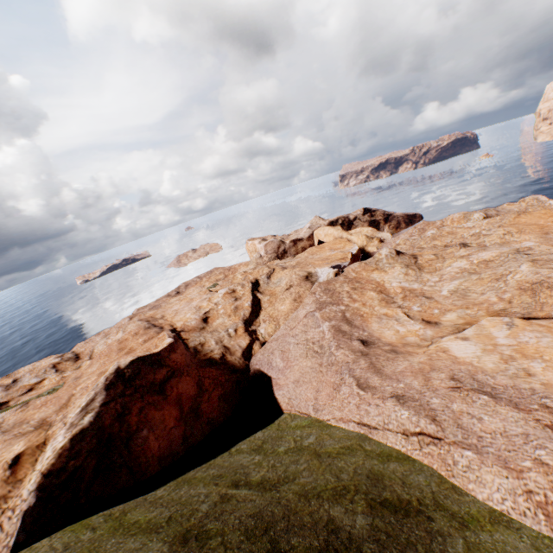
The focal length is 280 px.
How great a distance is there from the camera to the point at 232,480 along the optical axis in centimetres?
1319

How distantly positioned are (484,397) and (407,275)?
2087cm

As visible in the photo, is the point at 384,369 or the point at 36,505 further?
the point at 384,369

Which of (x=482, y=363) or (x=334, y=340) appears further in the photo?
(x=334, y=340)

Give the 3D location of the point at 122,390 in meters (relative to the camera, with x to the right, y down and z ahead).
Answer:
(-9.74, 7.23, 17.45)

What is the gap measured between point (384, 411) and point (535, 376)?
857 centimetres

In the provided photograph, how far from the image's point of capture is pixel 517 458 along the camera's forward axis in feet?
39.4

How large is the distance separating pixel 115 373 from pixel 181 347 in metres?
6.93

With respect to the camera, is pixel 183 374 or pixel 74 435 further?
pixel 183 374

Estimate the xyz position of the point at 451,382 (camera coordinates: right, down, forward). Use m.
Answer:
(10.70, 6.47, 16.91)

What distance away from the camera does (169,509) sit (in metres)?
11.1

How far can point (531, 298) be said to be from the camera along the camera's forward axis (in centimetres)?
2200

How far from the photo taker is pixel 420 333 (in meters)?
23.6

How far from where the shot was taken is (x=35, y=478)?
11711mm

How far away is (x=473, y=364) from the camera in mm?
17609

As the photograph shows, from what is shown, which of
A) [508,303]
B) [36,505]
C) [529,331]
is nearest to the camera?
[36,505]

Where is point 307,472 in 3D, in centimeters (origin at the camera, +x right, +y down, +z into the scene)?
(151, 966, 1364)

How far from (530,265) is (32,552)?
117 ft

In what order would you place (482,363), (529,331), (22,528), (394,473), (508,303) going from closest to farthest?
(22,528) → (394,473) → (482,363) → (529,331) → (508,303)

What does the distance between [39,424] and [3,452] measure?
378 cm

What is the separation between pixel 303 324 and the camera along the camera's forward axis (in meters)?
29.7

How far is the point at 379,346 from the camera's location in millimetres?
23062

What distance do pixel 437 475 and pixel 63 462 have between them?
1726 cm
